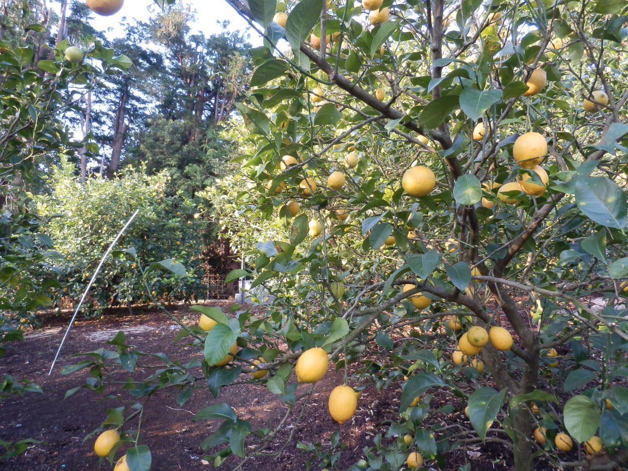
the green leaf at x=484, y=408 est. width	6 cm
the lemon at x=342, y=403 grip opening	6 cm
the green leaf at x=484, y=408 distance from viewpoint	81 cm
